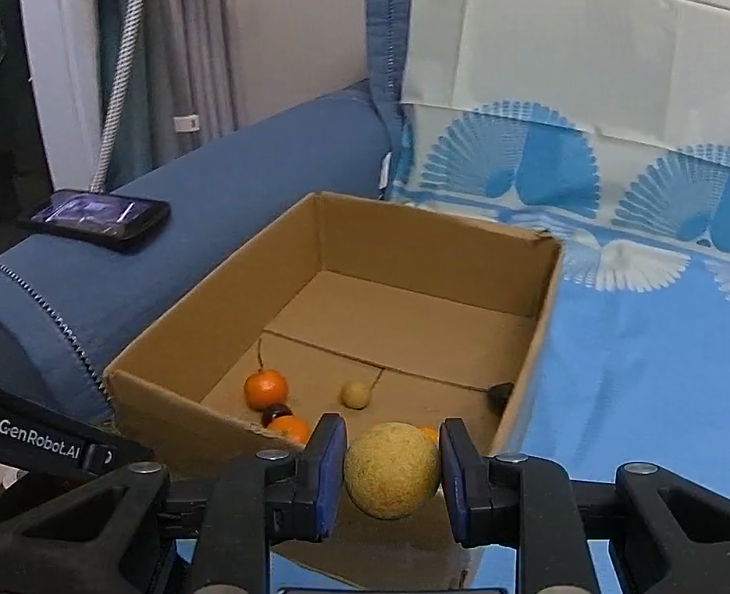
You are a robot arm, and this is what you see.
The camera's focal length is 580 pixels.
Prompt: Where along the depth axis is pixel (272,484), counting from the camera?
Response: Somewhere near 3.9 inches.

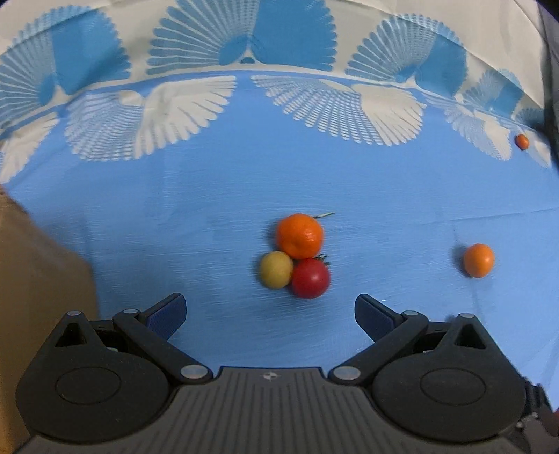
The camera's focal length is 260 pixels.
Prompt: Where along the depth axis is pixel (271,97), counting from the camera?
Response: Somewhere near 11.8 inches.

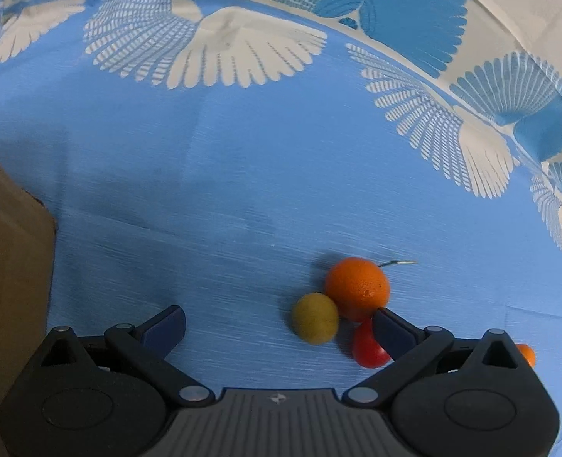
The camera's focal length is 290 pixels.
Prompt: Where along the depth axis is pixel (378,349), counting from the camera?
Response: Somewhere near 5.5 inches.

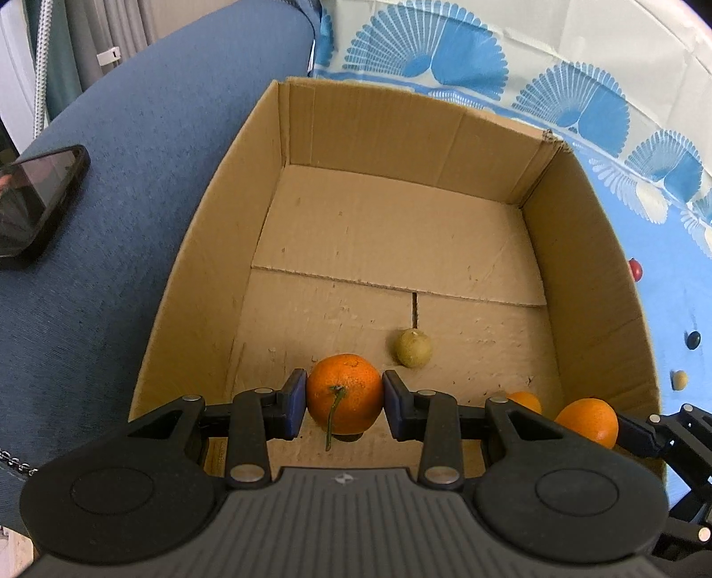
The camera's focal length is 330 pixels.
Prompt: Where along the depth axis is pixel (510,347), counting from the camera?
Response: Somewhere near 9.7 inches.

